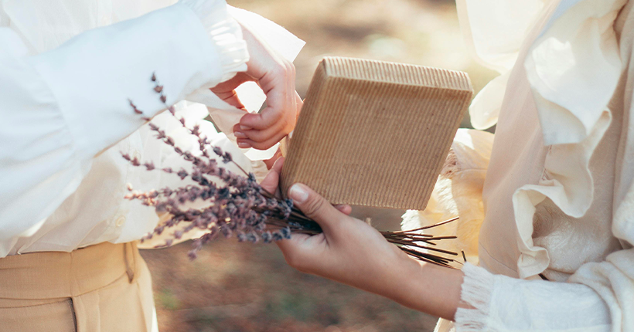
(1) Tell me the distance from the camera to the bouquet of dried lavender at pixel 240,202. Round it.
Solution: 52 cm
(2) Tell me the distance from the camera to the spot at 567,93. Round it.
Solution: 52 cm
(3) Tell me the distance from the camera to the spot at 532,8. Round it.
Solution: 71 cm
